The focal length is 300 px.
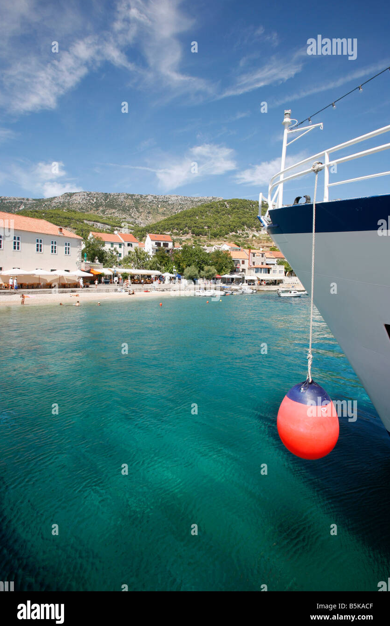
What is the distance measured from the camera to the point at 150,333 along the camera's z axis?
23.1m

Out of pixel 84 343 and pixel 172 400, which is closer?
pixel 172 400

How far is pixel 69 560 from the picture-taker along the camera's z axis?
503 cm

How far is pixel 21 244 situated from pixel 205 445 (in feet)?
140

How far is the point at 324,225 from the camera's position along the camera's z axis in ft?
17.0

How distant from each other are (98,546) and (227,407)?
6.08m

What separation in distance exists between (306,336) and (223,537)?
64.1 feet

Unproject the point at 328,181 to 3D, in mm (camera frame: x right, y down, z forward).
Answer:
(2243, -2223, 5091)

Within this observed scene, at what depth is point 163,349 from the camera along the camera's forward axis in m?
18.6

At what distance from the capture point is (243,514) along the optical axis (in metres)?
5.91

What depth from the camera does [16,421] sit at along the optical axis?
375 inches

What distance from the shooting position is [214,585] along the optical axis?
4660 mm

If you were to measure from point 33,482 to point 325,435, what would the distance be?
6323 mm

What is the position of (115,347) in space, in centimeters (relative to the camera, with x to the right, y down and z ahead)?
(-487, 213, 1855)

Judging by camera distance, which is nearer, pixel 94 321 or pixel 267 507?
pixel 267 507

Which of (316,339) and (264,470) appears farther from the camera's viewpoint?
(316,339)

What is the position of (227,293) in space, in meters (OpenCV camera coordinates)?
(6.75, -4.01, 62.41)

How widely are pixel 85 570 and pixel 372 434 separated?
804cm

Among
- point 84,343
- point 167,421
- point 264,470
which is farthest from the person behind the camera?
point 84,343

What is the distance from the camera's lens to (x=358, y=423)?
9.66 metres

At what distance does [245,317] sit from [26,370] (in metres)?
23.2

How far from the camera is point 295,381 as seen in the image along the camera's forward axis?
43.0 ft
